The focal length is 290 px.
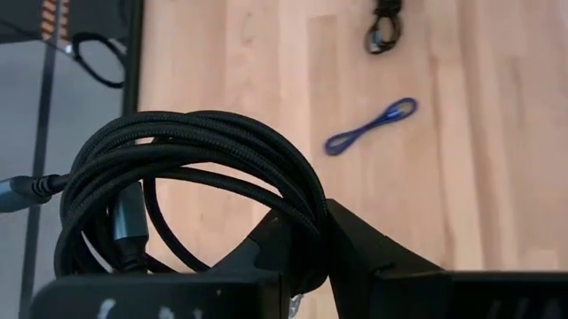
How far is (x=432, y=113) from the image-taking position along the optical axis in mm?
427

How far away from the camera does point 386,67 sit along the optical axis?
44.8cm

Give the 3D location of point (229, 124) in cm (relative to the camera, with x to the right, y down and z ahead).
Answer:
(-1.7, -1.1, 8.7)

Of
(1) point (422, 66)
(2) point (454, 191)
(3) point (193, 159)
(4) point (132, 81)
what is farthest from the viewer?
(4) point (132, 81)

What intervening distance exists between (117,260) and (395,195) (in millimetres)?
388

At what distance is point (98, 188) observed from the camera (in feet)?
0.291

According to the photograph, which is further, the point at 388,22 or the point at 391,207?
the point at 388,22

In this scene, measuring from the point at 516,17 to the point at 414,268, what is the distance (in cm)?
55.1

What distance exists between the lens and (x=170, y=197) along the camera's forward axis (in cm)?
47.0

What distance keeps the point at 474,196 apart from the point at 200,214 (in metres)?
0.408

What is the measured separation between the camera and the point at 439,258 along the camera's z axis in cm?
39.7

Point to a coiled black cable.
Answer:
(192,191)

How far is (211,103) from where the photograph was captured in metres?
0.485

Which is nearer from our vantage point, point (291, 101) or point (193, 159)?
point (193, 159)

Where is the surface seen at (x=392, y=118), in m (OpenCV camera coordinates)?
(0.159, -0.066, 0.430)

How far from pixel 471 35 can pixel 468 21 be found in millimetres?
24

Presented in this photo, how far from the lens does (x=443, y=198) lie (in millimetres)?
408

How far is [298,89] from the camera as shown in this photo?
465 millimetres
